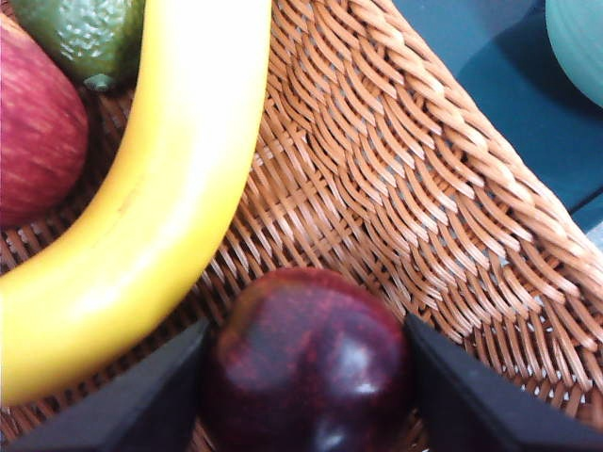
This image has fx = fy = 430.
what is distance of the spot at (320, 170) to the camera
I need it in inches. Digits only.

7.0

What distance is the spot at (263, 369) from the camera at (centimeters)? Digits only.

9.8

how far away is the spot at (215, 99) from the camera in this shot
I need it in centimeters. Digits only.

12.8

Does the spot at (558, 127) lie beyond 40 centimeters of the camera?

No.

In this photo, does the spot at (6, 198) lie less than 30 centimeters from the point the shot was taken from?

Yes.

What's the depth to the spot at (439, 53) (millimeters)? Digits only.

204

